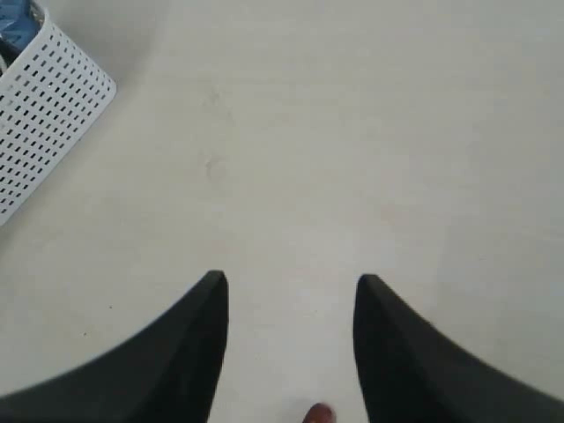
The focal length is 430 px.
Q: What's the camera's distance to the basket at (44, 115)?
A: Its depth is about 36.1 centimetres.
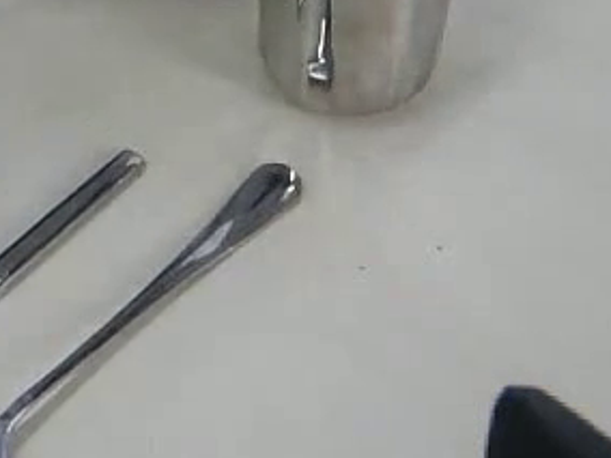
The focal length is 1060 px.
Q: What's the camera's distance to the spot at pixel (106, 65)?
A: Its depth is about 41.1 centimetres.
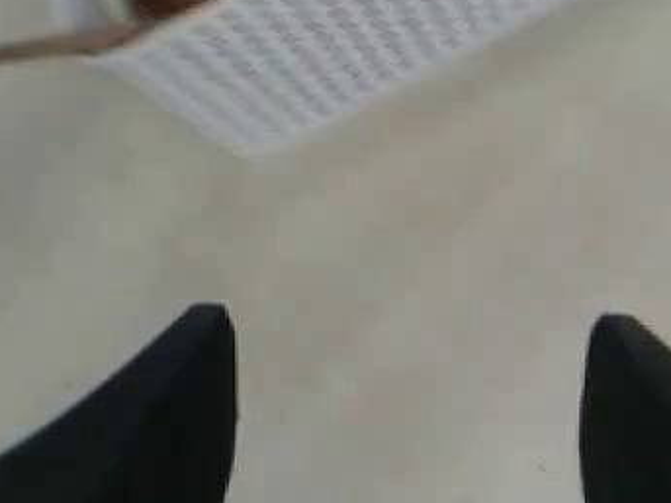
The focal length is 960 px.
Q: What's the camera's distance to the spot at pixel (153, 486)?
A: Its depth is about 9.0 centimetres.
